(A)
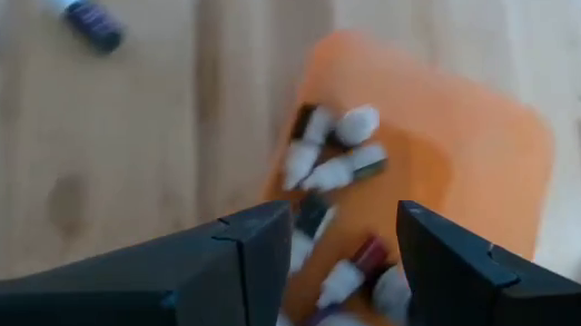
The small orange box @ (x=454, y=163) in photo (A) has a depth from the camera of 9 inches.
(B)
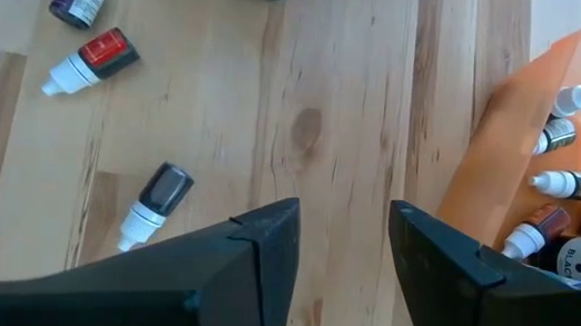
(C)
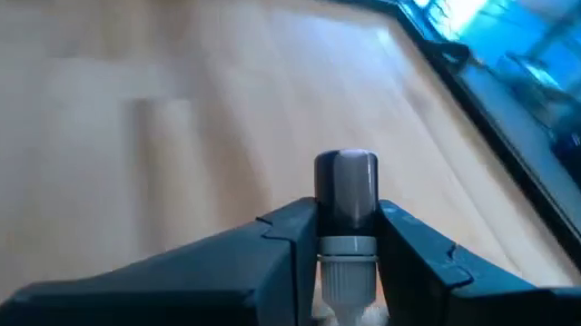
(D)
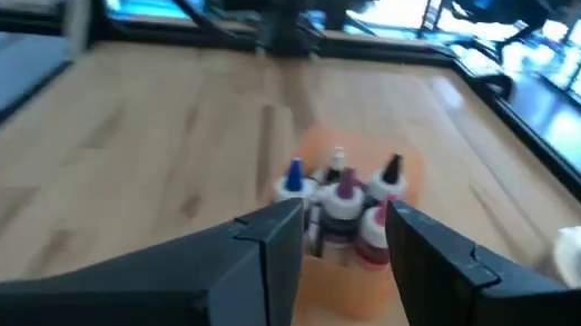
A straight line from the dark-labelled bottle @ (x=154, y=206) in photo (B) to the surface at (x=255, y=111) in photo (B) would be 3 inches long.
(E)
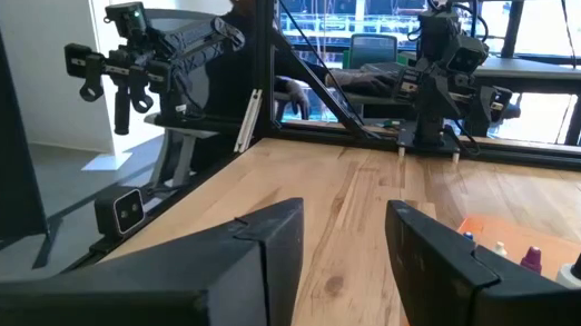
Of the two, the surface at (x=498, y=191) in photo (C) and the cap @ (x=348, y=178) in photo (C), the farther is the surface at (x=498, y=191) in photo (C).
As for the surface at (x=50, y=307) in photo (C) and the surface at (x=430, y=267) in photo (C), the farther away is the surface at (x=430, y=267) in photo (C).
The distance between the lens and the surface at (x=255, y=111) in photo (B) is 8 inches.
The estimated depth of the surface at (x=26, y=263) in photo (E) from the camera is 68 inches.
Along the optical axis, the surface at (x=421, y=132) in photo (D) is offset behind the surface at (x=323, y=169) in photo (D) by 5 inches.
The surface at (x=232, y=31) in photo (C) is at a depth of 15 inches.
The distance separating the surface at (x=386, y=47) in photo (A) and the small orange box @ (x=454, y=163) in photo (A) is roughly 3 inches.
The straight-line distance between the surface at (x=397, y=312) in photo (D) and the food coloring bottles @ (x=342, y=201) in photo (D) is 5 inches.
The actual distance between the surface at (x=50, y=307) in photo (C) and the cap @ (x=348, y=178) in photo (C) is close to 3 inches.
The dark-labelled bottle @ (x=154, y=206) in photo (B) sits 7 inches from the camera.
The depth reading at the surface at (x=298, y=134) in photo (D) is 20 inches.
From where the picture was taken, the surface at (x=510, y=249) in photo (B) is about 8 inches away.
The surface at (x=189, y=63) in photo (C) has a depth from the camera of 12 inches.
